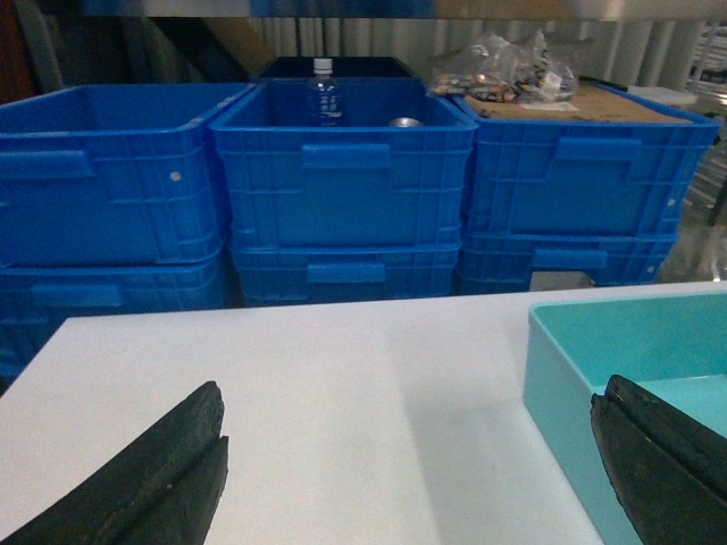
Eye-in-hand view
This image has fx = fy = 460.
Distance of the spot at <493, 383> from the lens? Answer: about 0.461 m
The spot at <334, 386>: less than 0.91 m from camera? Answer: yes
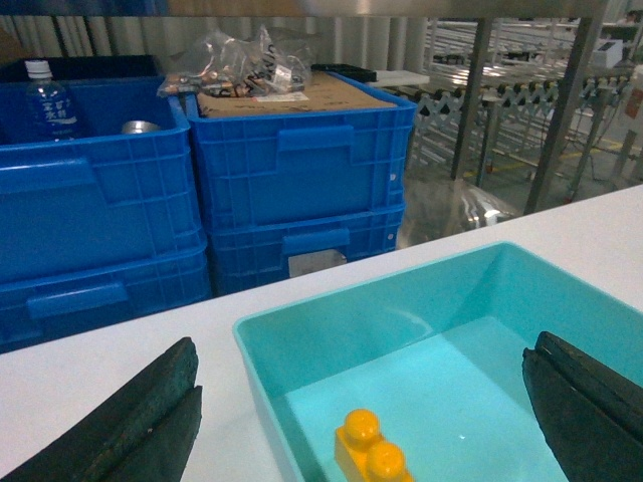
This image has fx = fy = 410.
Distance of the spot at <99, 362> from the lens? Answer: about 0.431 m
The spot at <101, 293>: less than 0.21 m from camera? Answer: no
